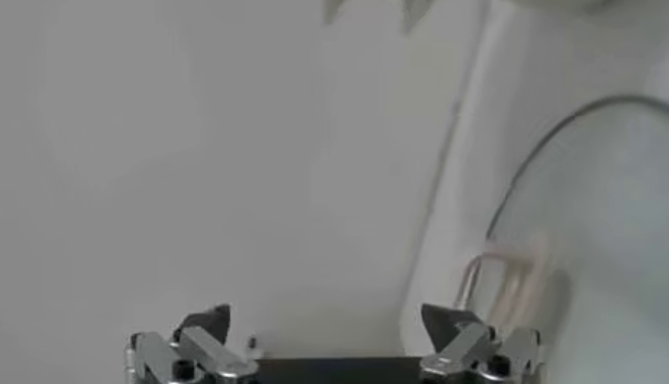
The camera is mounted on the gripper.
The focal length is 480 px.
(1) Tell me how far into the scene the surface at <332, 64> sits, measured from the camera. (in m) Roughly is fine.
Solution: 0.67
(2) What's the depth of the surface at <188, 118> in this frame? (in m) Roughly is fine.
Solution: 0.69
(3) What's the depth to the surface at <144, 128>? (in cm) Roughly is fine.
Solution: 70
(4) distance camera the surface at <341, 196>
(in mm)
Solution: 708
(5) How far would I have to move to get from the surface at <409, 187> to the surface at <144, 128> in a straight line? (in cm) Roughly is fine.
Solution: 40
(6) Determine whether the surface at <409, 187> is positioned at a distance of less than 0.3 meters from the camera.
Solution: no
